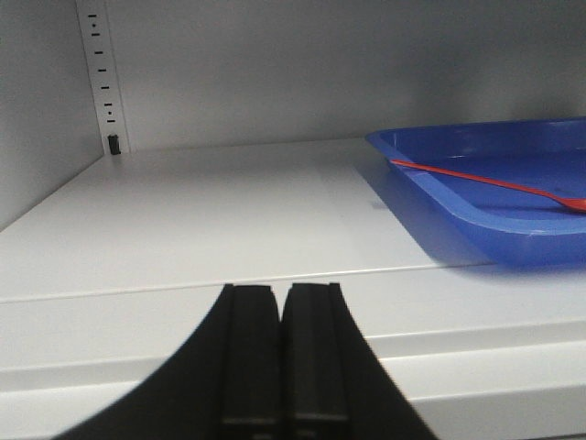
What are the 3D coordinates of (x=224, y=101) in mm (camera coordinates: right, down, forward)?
(-71, -121, 560)

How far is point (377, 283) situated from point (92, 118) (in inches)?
16.97

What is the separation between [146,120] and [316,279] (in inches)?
15.49

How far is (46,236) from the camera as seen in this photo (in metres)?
0.314

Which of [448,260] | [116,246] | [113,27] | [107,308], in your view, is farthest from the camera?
[113,27]

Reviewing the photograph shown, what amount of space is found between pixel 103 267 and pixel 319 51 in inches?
15.31

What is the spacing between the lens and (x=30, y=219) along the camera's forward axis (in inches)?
13.62

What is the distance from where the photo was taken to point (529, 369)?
0.174 metres

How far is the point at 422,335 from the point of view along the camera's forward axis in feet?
0.632

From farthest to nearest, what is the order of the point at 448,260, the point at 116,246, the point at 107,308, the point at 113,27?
the point at 113,27 > the point at 116,246 > the point at 448,260 > the point at 107,308

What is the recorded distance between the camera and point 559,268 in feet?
0.777

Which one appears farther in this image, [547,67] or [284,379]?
[547,67]

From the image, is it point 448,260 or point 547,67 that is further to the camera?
point 547,67

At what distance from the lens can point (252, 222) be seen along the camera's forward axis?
0.324 metres

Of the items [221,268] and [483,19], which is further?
[483,19]

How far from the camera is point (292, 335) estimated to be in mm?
92

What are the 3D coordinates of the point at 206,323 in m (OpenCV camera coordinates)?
(-0.016, 0.026, 0.096)

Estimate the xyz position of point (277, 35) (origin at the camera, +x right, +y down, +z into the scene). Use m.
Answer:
(-0.005, -0.195, 0.541)

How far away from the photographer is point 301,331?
0.094 m

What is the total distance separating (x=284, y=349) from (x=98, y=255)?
0.223 m

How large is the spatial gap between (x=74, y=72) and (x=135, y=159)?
0.110 meters

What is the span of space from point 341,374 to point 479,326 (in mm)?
138

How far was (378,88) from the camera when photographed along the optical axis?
0.571 metres
